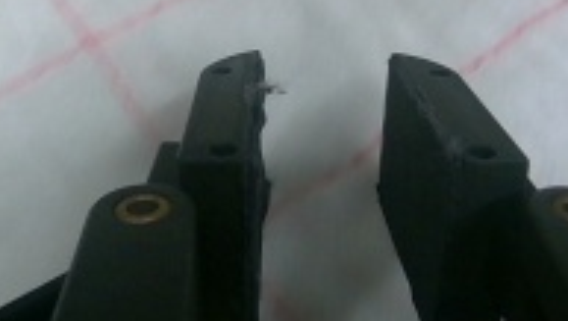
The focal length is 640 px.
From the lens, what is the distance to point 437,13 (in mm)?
128

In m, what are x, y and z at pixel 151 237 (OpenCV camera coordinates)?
(-0.014, 0.008, 0.066)

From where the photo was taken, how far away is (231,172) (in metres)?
0.072

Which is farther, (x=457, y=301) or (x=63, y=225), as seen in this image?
(x=63, y=225)

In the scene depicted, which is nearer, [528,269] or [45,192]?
[528,269]

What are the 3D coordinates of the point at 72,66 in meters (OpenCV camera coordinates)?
(-0.040, -0.018, 0.118)

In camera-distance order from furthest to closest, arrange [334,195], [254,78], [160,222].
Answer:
[334,195] → [254,78] → [160,222]

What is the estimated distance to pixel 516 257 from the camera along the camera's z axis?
76mm

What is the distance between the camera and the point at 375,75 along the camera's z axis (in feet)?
0.397

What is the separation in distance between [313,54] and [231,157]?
0.055 m

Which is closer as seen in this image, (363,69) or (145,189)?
(145,189)

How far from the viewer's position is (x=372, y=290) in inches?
4.30

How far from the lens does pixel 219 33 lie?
12.3 centimetres

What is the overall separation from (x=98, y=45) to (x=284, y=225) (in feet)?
0.161

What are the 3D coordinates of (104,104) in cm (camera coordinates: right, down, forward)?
(-3.3, -1.0, 11.6)

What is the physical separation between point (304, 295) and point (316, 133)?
28 mm

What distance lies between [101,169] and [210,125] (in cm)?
4.0

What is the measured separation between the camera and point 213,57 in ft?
0.398

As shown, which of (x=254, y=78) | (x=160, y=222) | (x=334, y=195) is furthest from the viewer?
(x=334, y=195)

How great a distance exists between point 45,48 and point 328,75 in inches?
2.12

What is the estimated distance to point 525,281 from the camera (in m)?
0.074

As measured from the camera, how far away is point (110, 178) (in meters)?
0.111

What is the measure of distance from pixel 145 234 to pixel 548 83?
90mm
